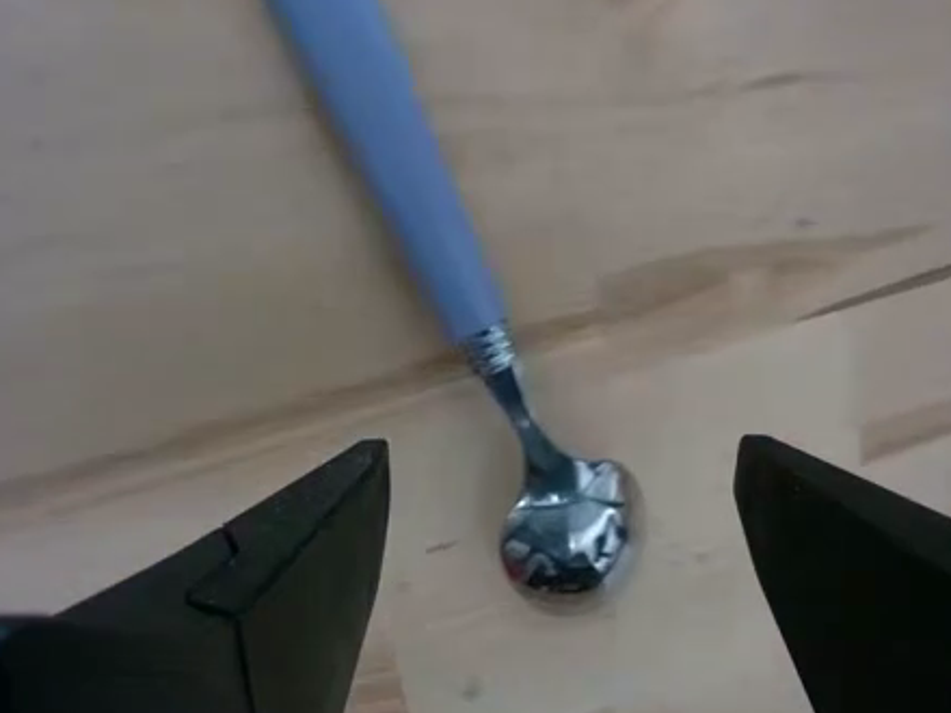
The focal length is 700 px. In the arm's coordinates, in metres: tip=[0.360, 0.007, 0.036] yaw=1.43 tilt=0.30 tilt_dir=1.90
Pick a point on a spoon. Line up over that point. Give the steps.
Spoon: pixel (452, 292)
Going straight down, the gripper lands at: (497, 392)
Gap right in the picture ≈ -0.010 m
Gap up in the picture ≈ 0.023 m
Picture right, in the arm's axes = (cos(yaw), sin(yaw)) = (cos(1.43), sin(1.43)) = (0.140, 0.990)
Picture up, in the arm's axes = (-sin(yaw), cos(yaw)) = (-0.990, 0.140)
Move = gap right × picture right + gap up × picture up = -0.010 × (0.140, 0.990) + 0.023 × (-0.990, 0.140) = (-0.024, -0.007) m
Target = tip + move = (0.360, 0.007) + (-0.024, -0.007) = (0.336, 0.000) m
Distance to move = √((-0.024)² + (-0.007)²) = 0.025 m
Lined up to begin with (within 0.02 m)? 0.025 ≥ 0.02, so no
